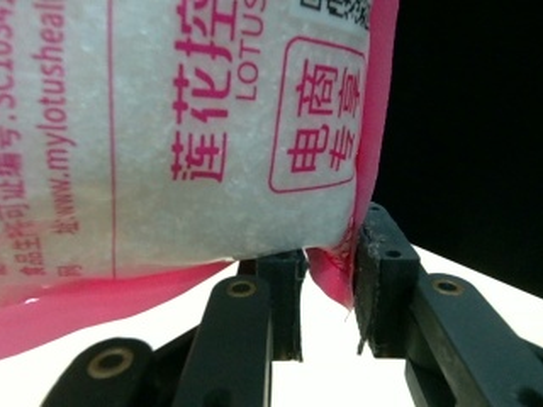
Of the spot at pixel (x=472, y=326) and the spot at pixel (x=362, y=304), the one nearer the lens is the spot at pixel (x=472, y=326).
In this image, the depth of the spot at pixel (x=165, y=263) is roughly 3.1 in.
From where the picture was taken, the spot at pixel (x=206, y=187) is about 2.9 in away.
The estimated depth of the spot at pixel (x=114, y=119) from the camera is 2.5 in.
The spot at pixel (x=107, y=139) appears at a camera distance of 2.5 in.
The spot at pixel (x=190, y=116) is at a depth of 2.7 in.
